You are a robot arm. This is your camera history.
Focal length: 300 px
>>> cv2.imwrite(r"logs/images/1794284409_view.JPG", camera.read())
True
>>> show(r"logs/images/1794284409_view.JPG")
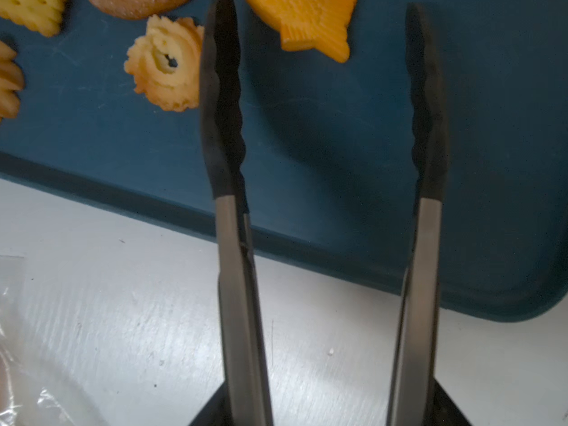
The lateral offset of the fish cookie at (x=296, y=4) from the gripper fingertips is 0.014 meters left.
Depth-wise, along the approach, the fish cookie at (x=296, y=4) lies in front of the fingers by 0.100 meters.
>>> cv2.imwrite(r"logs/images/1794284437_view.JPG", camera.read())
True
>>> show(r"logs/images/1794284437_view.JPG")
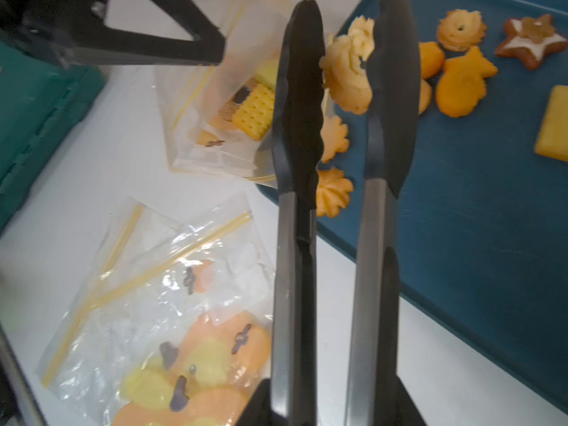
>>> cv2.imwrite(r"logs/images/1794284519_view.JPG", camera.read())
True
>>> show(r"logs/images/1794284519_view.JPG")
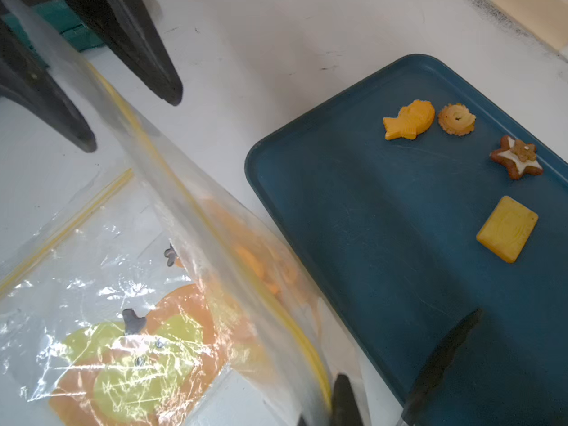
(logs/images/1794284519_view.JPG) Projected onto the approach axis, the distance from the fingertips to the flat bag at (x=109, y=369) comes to 0.101 meters.
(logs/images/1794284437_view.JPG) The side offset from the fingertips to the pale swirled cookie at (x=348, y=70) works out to 0.008 meters right.
